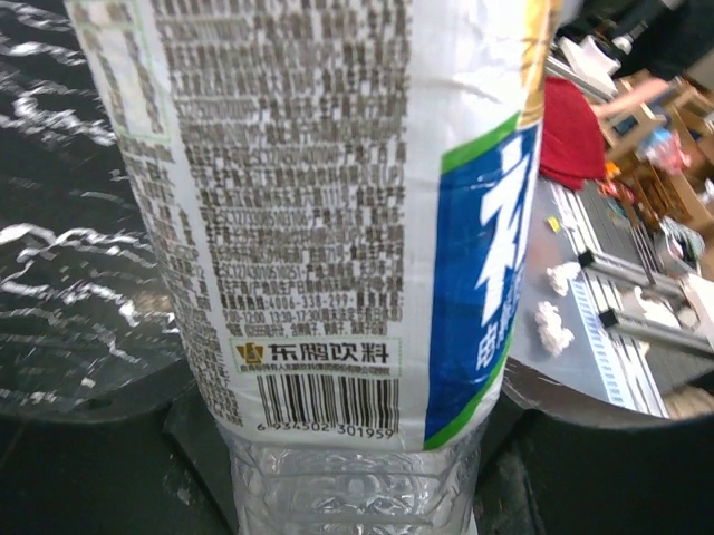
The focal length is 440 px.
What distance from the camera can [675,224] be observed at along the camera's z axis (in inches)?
116.35

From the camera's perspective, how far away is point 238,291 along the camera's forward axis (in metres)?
0.062

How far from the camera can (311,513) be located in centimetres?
8.4

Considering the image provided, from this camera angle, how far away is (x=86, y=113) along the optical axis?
1.396 ft

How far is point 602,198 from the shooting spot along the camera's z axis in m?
3.113

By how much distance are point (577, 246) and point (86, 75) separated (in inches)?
29.28

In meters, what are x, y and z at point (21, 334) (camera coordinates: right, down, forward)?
(-0.241, 0.045, 0.307)

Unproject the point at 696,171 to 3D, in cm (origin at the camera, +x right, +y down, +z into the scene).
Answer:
(251.5, -74.8, 320.0)

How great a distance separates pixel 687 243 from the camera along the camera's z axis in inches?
111.11

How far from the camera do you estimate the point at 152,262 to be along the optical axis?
1.249 ft

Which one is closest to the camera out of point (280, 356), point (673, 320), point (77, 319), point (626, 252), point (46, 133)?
point (280, 356)

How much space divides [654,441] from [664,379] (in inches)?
30.80

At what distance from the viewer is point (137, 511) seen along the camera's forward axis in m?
0.063

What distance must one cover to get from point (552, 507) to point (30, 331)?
14.30 inches

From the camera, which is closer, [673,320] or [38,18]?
[38,18]

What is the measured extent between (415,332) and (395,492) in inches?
1.46

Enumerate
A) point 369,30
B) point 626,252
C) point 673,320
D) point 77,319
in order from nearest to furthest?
point 369,30, point 77,319, point 673,320, point 626,252

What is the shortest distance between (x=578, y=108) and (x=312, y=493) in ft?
3.290

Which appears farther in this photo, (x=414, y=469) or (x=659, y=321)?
(x=659, y=321)

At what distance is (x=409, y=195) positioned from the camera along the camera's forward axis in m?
0.054

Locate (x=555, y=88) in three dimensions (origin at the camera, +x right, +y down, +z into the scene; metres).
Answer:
(0.409, -0.382, 0.899)

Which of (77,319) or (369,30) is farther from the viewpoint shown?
(77,319)

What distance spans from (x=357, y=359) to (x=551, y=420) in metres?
0.030
